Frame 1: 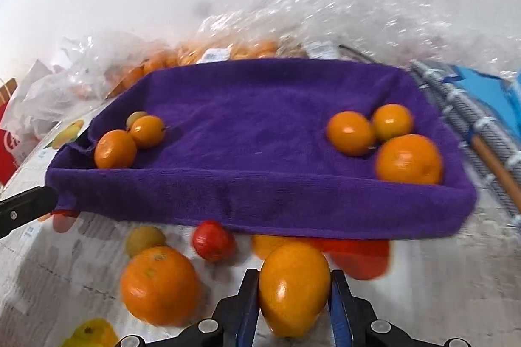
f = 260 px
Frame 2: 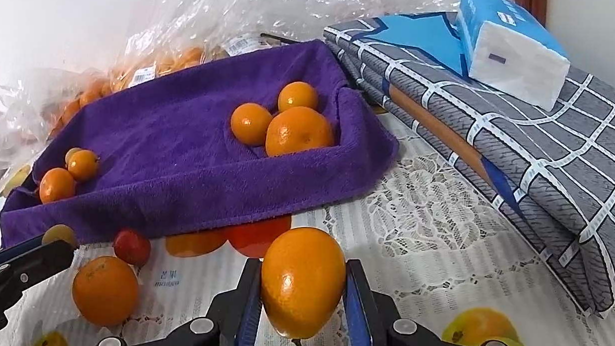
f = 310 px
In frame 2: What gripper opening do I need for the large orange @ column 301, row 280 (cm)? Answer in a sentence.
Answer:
To fit around the large orange @ column 301, row 280, the fingers should spread 3.0 cm.
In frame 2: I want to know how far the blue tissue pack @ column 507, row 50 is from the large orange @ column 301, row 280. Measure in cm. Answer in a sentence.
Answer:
Measured point to point, the blue tissue pack @ column 507, row 50 and the large orange @ column 301, row 280 are 22.8 cm apart.
